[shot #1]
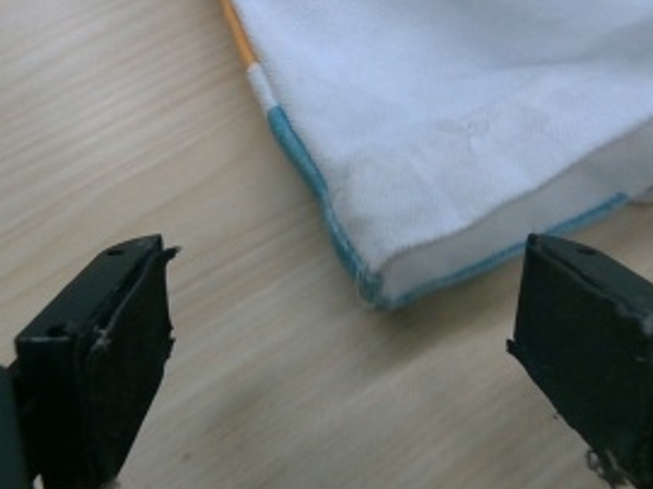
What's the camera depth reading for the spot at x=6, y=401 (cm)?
Around 5.9 cm.
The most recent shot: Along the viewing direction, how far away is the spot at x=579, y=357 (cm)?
The spot at x=579, y=357 sits about 8.1 cm away.
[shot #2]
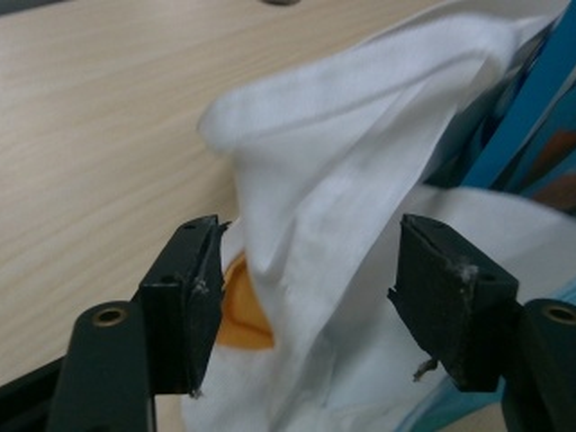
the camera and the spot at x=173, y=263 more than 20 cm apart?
No
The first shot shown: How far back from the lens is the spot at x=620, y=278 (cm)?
About 8.0 cm from the camera.
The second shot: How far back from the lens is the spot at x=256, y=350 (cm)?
17.1 cm or so.
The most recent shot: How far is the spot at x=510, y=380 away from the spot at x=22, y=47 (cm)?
roughly 37.3 cm
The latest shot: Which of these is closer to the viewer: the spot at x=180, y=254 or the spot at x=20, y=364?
The spot at x=180, y=254, it seems.
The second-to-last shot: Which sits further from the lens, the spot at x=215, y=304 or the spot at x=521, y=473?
The spot at x=215, y=304 lies farther out.
